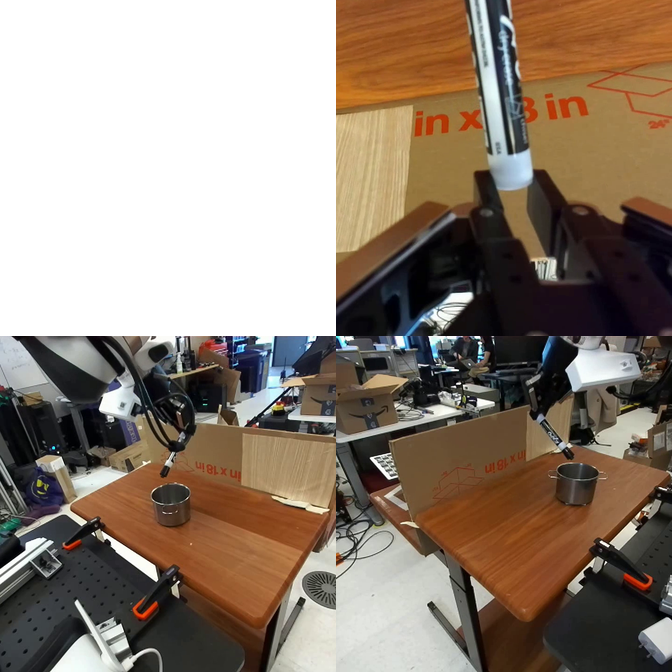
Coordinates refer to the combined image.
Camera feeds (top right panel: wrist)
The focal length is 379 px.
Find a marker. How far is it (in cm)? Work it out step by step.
Position in the image: (499, 71)
Endpoints: (476, 80), (519, 74)
Apparent span = sqrt((519 - 476)^2 + (80 - 74)^2) = 43 px
Actual span ≈ 1.7 cm
Depth = focal length * actual span / apparent span = 379 * 1.7 / 43 = 15.0 cm
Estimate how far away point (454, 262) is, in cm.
12.5
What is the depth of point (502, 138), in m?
0.157
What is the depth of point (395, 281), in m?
0.103
